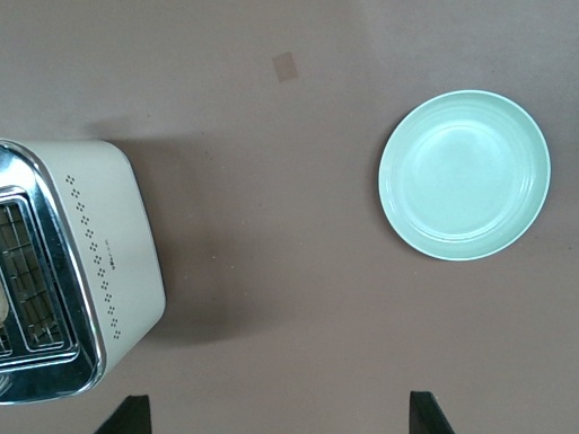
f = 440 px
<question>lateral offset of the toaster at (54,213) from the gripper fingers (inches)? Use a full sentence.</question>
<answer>The lateral move that lines the hand up with the toaster at (54,213) is 8.4 inches to the left.</answer>
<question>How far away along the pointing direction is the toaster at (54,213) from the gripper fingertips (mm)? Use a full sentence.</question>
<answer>In the gripper's forward direction, the gap from the tips to the toaster at (54,213) measures 221 millimeters.</answer>
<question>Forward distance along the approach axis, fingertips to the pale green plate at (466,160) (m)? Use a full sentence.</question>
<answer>Along where the gripper points, the separation between its tips and the pale green plate at (466,160) is 0.369 meters.</answer>
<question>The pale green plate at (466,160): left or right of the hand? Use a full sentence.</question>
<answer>To bring the tool in line with the pale green plate at (466,160), nudge it right.</answer>
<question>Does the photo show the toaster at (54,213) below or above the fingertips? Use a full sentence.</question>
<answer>The toaster at (54,213) appears above the fingertips in the photo.</answer>
